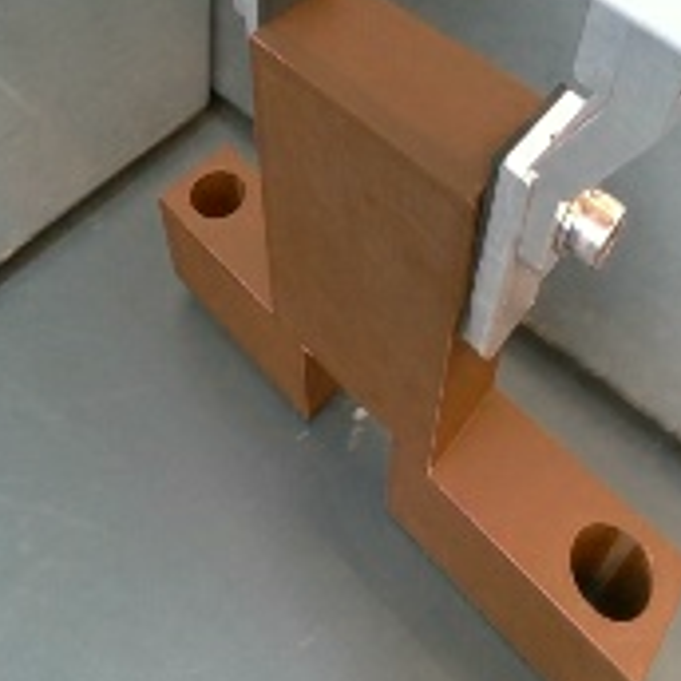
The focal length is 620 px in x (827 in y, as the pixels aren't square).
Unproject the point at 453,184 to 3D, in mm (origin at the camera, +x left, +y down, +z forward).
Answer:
(-22, -23, 121)

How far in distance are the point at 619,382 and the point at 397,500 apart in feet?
0.264

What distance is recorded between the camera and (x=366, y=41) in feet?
0.475

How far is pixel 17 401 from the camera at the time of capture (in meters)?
0.216

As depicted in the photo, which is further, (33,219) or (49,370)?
(33,219)

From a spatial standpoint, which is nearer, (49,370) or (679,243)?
(679,243)

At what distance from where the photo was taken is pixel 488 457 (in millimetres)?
180

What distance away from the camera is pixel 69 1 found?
25.7 centimetres

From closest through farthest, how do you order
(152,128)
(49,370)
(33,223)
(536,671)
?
(536,671)
(49,370)
(33,223)
(152,128)

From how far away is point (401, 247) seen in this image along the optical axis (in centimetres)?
13.9

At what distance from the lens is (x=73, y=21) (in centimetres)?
25.8

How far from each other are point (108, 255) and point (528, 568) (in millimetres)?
183

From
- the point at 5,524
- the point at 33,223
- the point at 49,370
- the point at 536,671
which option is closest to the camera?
the point at 536,671

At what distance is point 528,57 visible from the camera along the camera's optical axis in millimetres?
223

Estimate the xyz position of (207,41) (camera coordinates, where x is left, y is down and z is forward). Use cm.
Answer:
(6.3, -10.7, 29.3)

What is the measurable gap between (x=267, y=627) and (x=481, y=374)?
0.266 ft

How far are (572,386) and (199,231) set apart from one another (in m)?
0.139

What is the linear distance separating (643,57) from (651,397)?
13.0 cm

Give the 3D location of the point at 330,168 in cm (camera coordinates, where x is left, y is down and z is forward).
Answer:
(0.2, -3.0, 14.5)

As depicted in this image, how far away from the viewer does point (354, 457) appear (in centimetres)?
20.4

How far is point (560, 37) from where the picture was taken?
0.218m

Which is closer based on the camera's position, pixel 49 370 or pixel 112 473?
pixel 112 473

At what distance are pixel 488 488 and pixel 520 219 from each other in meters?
0.078
